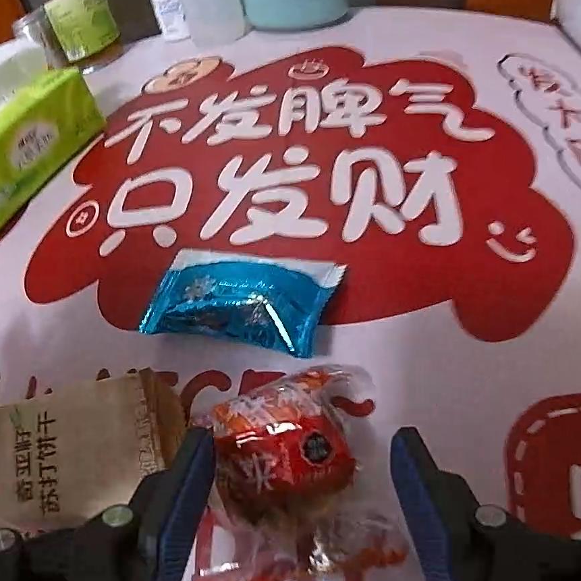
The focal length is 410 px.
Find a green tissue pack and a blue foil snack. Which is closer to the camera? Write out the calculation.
Green tissue pack: at (25, 148), depth: about 23.2 cm
Blue foil snack: at (233, 312), depth: about 16.1 cm
Compare the depths: 16.1 < 23.2
Closer to the camera: blue foil snack
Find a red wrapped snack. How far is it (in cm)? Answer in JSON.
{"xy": [284, 455], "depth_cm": 11.7}
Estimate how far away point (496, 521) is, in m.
0.072
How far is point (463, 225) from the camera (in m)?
0.193
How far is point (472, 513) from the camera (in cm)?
7.6
